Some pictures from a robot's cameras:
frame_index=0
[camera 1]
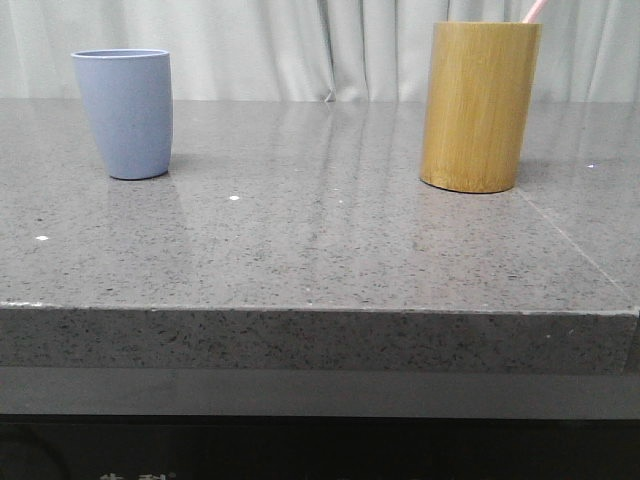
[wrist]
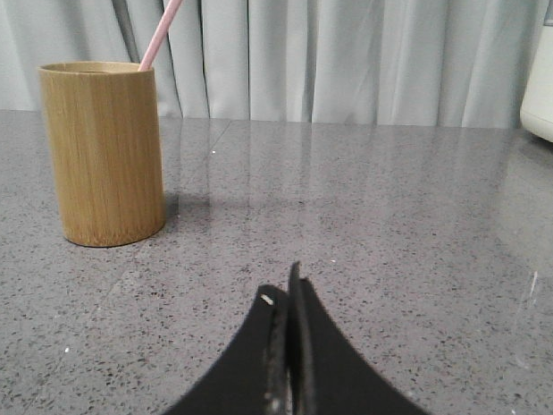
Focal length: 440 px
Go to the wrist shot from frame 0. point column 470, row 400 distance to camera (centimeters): 21.5
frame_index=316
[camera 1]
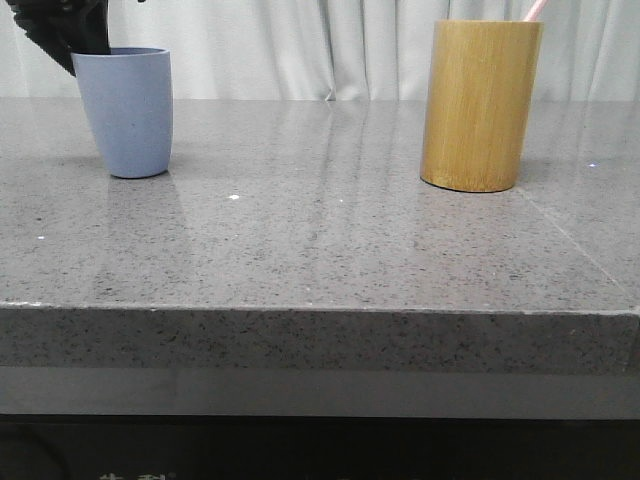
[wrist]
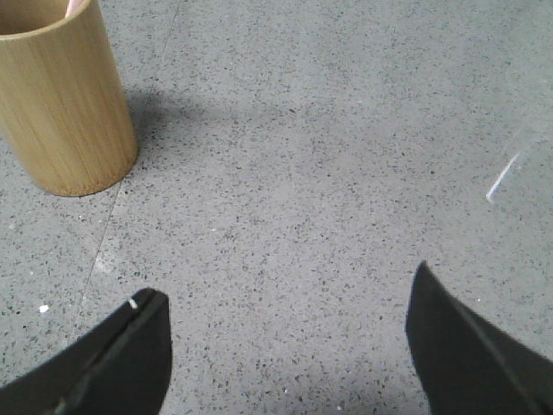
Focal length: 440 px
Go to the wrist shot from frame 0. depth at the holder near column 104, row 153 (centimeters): 31.3
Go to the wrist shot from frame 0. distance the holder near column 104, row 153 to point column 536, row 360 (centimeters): 29.8
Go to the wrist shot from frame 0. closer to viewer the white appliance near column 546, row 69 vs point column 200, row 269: point column 200, row 269
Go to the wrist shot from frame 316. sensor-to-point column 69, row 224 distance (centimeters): 30.5
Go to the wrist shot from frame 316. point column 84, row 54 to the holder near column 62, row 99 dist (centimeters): 2.9
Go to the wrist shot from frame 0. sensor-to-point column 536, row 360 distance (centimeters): 24.1
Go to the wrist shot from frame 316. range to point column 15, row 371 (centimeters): 25.1
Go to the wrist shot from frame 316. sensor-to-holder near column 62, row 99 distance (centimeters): 24.7
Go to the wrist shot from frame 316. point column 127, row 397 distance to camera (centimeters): 9.0
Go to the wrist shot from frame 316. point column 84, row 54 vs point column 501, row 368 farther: point column 84, row 54
